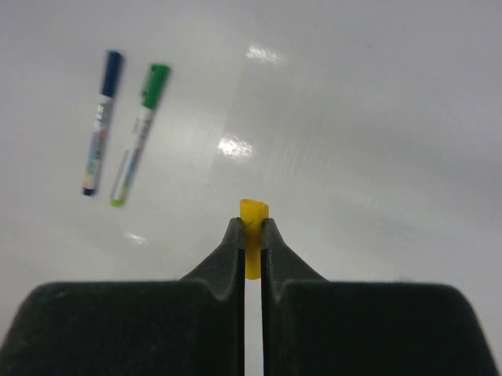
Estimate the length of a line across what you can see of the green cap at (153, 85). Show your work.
Real span ~ 4.0 cm
Edge pixels: (147, 106), (161, 64)
Apparent span = sqrt((161 - 147)**2 + (106 - 64)**2) = 44 px
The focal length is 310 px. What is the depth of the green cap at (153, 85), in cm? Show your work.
Depth = focal length * real span / apparent span = 310 * 4.0 / 44 = 28.2 cm
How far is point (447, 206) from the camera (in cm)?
24.3
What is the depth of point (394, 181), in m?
0.250
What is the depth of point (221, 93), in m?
0.273
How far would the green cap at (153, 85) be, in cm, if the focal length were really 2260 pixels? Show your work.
Depth = focal length * real span / apparent span = 2260 * 4.0 / 44 = 205.5 cm
